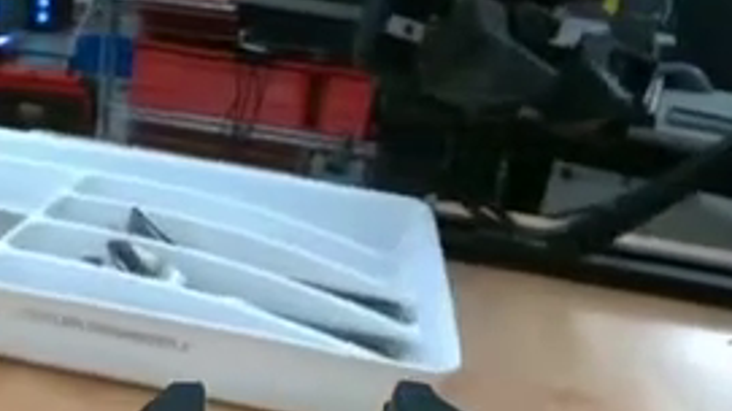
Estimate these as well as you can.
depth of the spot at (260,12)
1.27 meters.
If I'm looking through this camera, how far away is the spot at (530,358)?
0.58 meters.
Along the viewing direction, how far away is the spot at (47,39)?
4.72 meters.
